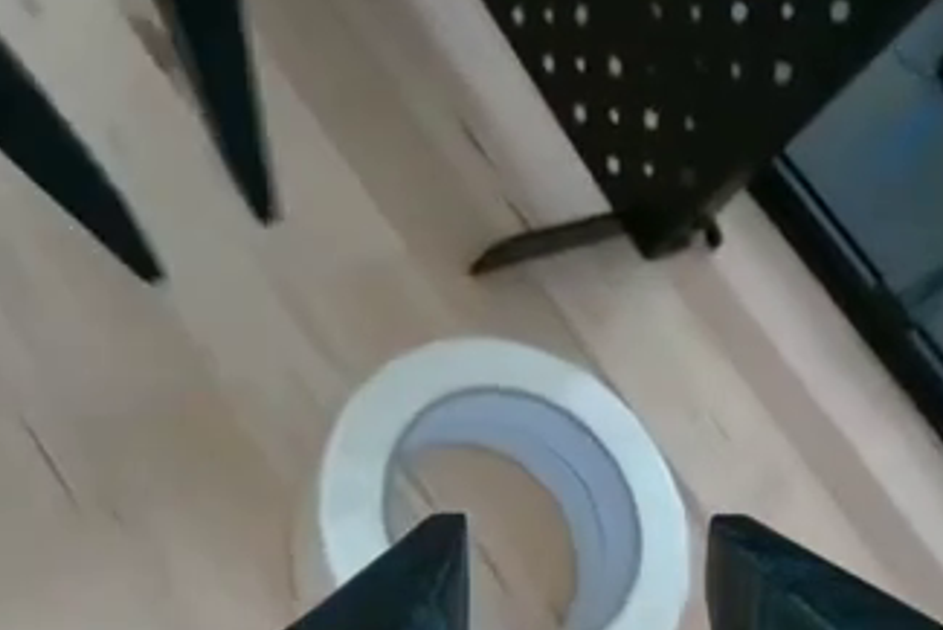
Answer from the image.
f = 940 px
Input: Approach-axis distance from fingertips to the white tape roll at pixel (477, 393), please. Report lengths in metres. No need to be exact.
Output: 0.17m.
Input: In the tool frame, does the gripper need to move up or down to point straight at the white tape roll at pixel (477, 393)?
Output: Down.
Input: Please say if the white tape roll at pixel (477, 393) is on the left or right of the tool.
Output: Left.
